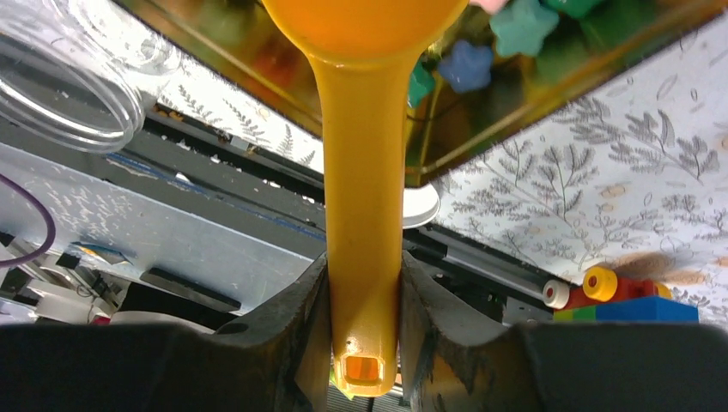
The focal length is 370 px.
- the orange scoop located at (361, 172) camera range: 0.09 meters
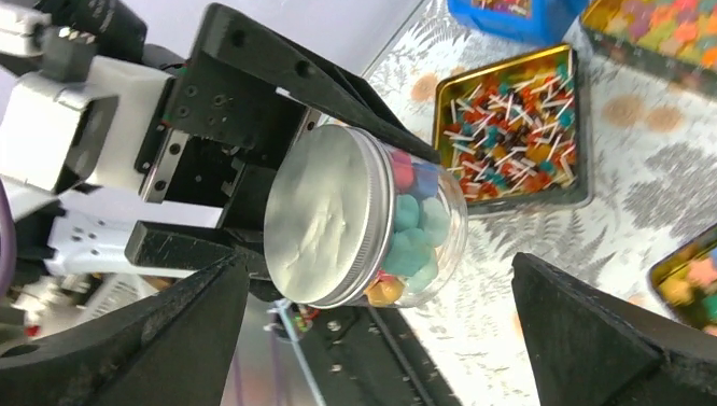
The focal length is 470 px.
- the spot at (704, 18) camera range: 0.44 meters
